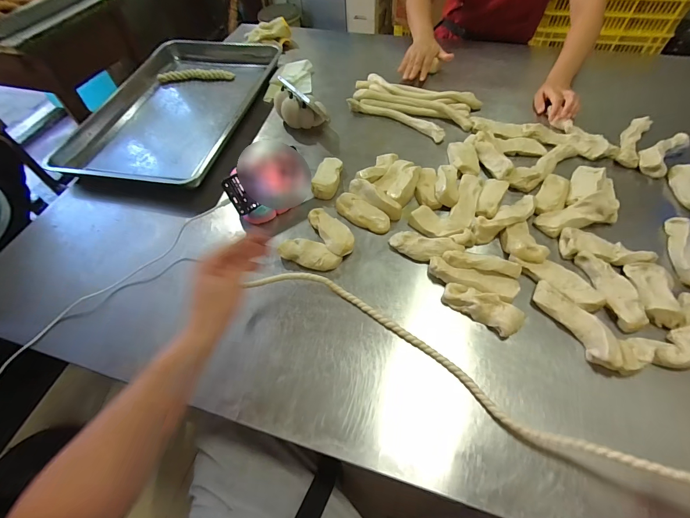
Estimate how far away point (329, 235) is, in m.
0.629
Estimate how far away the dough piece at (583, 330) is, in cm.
50.1
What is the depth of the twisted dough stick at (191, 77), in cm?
104.2
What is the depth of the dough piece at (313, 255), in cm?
61.1
